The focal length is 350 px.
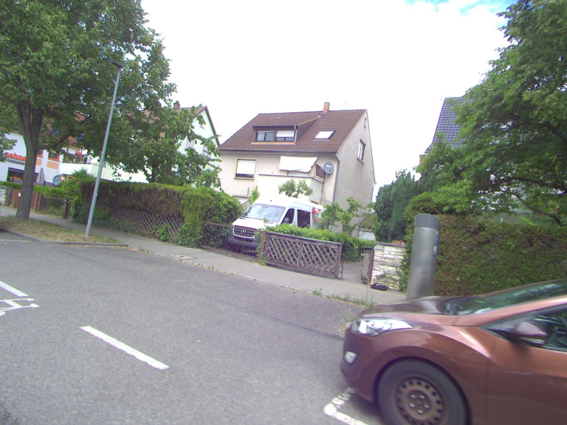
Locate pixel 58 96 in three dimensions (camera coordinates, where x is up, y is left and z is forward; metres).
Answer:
(3.66, 7.38, 11.67)

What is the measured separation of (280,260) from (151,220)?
6285 mm

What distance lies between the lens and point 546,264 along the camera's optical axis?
7340 mm

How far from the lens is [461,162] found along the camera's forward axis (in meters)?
9.27

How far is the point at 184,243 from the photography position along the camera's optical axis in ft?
43.7

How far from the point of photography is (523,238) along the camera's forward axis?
7.58m

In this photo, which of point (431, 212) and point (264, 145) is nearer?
point (431, 212)

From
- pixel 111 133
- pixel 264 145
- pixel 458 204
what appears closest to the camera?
pixel 458 204

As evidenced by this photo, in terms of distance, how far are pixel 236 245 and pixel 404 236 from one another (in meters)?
5.67

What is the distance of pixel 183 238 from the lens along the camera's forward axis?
44.1 feet

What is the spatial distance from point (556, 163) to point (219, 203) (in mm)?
10620

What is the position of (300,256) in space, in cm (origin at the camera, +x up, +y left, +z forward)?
(-132, -51, 1077)

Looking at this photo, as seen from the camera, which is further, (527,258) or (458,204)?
(458,204)

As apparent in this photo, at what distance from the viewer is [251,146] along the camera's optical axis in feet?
92.6

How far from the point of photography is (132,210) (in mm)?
15668

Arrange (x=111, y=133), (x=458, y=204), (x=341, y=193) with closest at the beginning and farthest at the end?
(x=458, y=204)
(x=111, y=133)
(x=341, y=193)

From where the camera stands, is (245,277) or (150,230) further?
(150,230)

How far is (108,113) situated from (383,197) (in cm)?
1041

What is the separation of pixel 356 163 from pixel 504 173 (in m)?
19.1

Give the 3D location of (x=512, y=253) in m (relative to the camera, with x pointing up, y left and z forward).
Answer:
(-0.88, -5.04, 7.64)

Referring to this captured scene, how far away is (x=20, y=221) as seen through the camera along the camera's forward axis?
1317cm

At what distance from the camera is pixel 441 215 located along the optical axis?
28.3ft

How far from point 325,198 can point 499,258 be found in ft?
55.9
